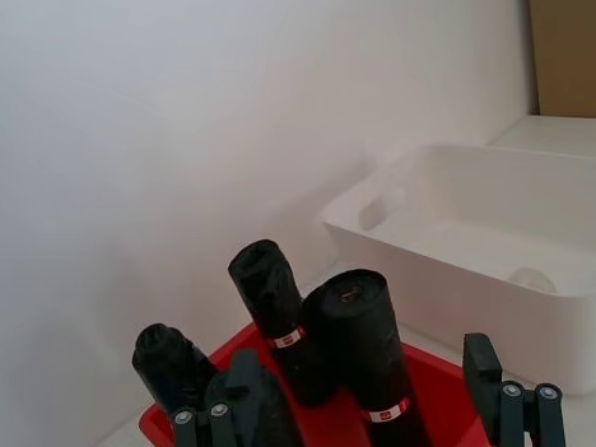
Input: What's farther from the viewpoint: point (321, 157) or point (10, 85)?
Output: point (321, 157)
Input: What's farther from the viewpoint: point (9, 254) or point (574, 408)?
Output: point (9, 254)
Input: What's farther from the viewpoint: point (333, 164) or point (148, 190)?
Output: point (333, 164)
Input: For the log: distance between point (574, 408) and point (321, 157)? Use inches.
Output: 14.7 in
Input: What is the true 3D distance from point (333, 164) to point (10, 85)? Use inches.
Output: 13.7 in
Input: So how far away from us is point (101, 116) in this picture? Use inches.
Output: 17.9 in
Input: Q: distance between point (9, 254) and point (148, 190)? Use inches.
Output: 4.9 in
